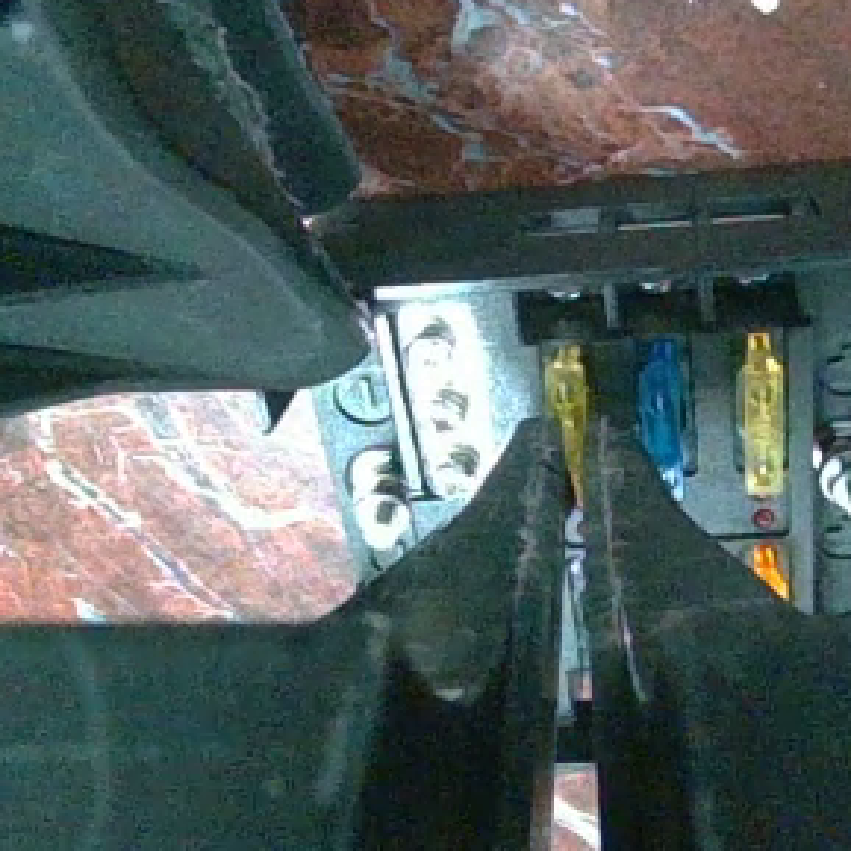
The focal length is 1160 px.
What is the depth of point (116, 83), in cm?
7.4
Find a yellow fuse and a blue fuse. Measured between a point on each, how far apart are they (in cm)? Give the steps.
Yellow fuse: pixel (764, 375), depth ≈ 14.6 cm
Blue fuse: pixel (658, 387), depth ≈ 14.9 cm
Gap in the image plane ≈ 1.3 cm
Depth gap = 14.9 − 14.6 = 0.3 cm
Distance = √(gap in the image plane² + depth gap²) = √(1.3² + 0.3²) = 1.3 cm
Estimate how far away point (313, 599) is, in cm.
20.5
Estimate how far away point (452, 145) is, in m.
0.166
